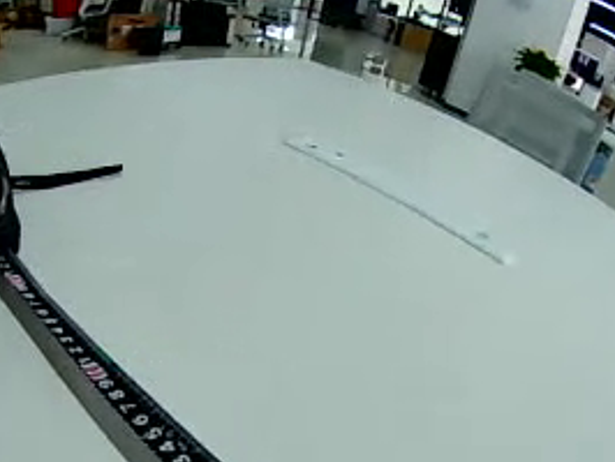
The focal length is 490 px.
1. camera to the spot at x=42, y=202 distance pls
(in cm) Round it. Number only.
37
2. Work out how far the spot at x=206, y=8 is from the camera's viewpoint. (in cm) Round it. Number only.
465
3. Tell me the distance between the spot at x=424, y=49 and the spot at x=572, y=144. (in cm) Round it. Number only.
475
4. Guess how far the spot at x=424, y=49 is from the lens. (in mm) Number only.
5714
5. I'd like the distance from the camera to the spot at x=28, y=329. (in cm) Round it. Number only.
24
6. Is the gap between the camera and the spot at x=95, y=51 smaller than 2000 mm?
No.
